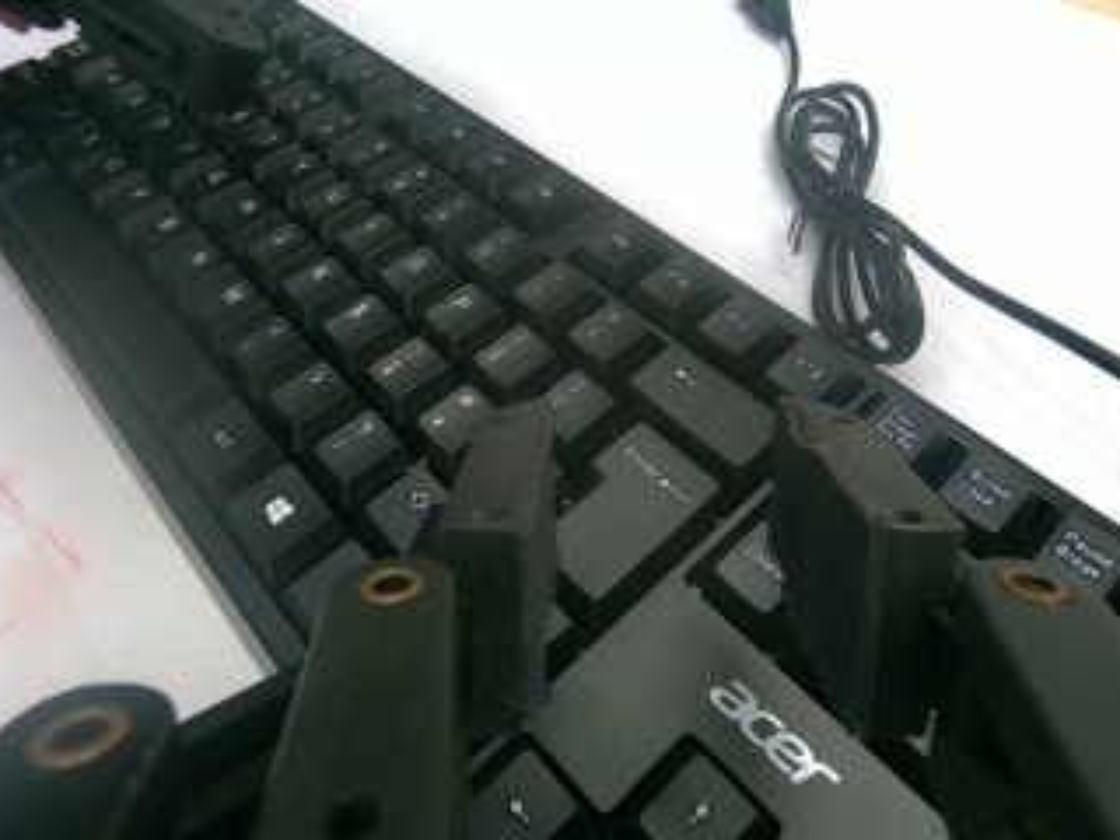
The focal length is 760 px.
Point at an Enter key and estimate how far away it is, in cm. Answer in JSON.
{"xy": [645, 502], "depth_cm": 14.3}
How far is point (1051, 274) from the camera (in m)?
0.208
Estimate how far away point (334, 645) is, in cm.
6.3
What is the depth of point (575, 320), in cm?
17.5
